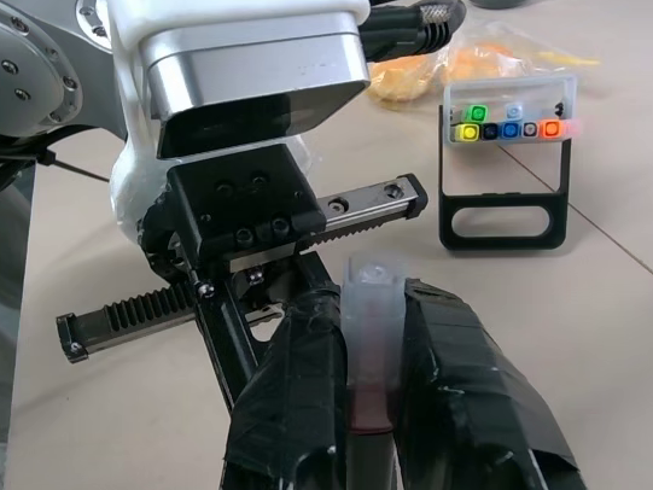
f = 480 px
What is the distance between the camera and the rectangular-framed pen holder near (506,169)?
Around 34.4 cm.
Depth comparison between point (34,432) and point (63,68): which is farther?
Point (34,432), I'd say.
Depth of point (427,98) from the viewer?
It's about 42.1 cm away.
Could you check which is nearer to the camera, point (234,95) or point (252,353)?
Point (234,95), by the look of it.
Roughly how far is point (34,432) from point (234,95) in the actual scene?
They're about 26.3 cm apart.
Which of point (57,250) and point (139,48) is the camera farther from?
Point (57,250) is the farther one.
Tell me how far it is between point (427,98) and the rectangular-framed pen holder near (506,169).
Around 11.4 cm.
